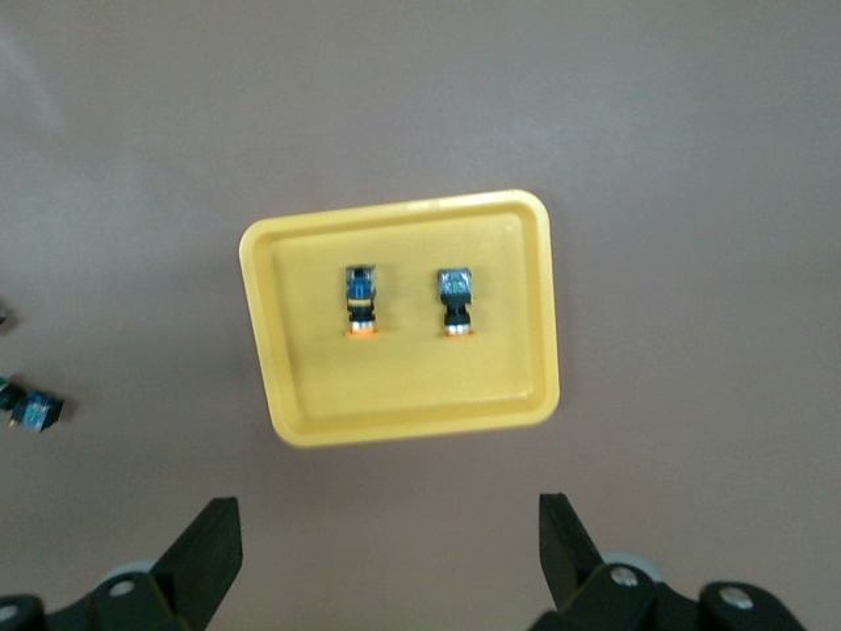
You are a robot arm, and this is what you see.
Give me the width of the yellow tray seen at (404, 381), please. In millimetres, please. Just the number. 332
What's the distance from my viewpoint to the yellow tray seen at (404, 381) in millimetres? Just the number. 606
